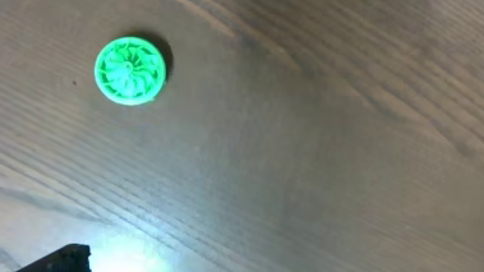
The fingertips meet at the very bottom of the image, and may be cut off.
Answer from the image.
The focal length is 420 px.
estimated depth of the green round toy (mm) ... 315
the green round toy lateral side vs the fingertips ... left
